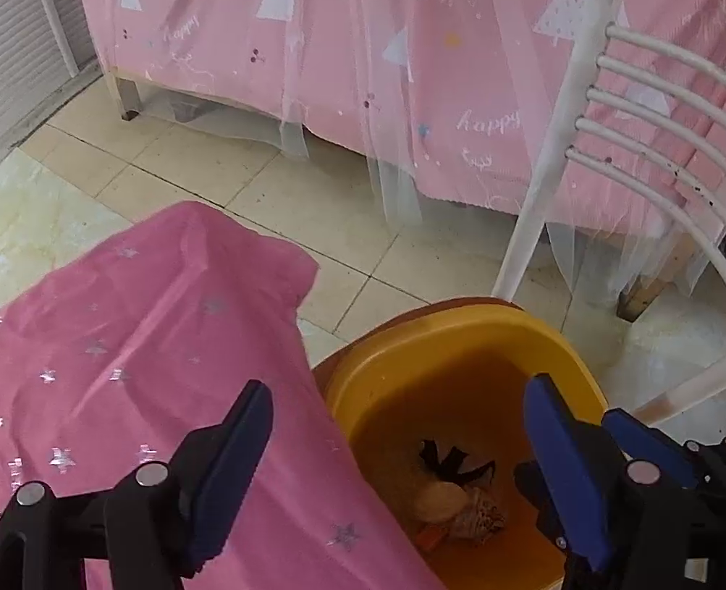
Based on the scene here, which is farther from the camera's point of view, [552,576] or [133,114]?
[133,114]

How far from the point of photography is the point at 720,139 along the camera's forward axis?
57.7 centimetres

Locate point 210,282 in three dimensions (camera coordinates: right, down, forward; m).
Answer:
(-0.083, -0.006, 0.232)

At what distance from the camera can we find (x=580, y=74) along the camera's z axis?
0.344 meters

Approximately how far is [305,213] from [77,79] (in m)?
1.546

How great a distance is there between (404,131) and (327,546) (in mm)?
905

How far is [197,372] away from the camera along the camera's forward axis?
0.206m

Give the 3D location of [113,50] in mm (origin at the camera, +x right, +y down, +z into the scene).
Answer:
(-912, -849, 1224)

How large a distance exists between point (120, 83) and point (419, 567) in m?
1.827

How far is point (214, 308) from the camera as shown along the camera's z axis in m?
0.224

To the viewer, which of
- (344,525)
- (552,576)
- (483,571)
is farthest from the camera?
(483,571)

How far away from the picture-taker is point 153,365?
20.8cm

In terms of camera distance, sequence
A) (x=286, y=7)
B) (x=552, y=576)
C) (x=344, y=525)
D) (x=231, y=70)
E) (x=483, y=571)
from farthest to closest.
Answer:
(x=231, y=70)
(x=286, y=7)
(x=483, y=571)
(x=552, y=576)
(x=344, y=525)

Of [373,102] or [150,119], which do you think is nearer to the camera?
[373,102]

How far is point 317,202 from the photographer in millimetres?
1259

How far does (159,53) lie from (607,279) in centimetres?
145.5

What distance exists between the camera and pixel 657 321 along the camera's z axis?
3.379 ft

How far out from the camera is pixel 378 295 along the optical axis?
110.2 centimetres

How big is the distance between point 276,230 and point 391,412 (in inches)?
34.44

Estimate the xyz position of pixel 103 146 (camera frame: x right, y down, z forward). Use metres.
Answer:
(-1.031, -0.562, 1.458)

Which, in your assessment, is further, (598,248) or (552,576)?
(598,248)

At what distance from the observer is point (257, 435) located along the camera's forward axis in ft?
0.341

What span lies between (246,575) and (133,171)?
1.533 meters
